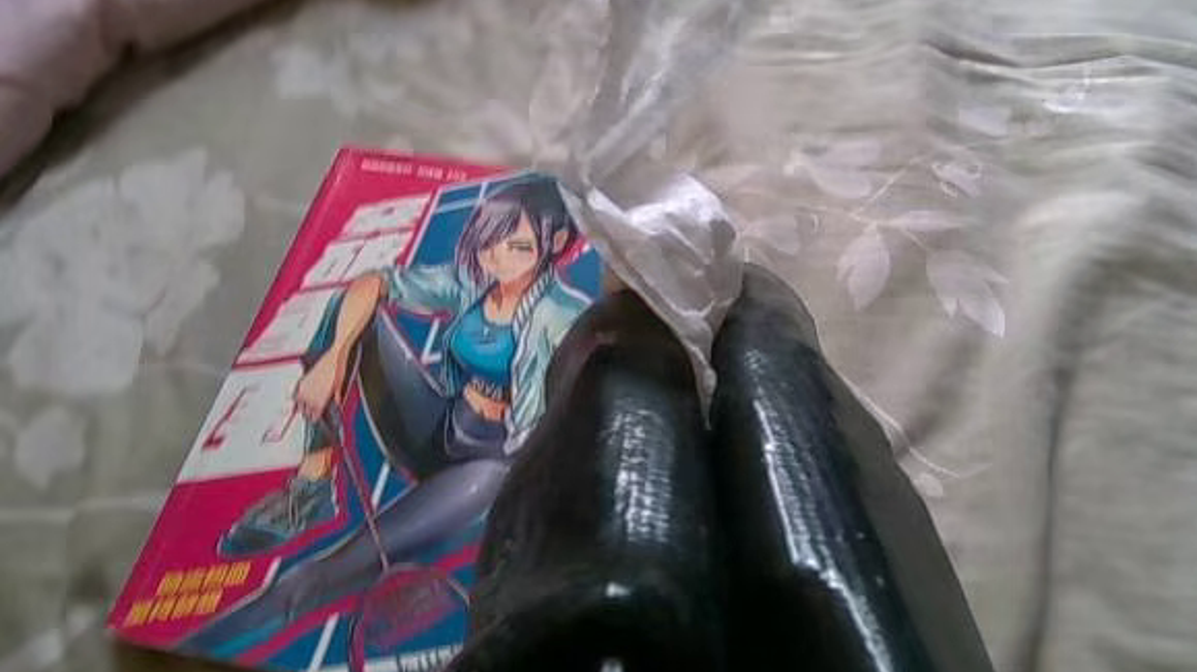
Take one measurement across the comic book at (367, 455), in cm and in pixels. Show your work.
Real size ≈ 21.1 cm
Opposite edges: (266, 668), (505, 170)
Apparent size = sqrt((505 - 266)^2 + (668 - 170)^2) = 552 px
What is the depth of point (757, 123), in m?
0.388
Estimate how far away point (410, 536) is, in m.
0.281
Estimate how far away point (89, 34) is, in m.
0.383
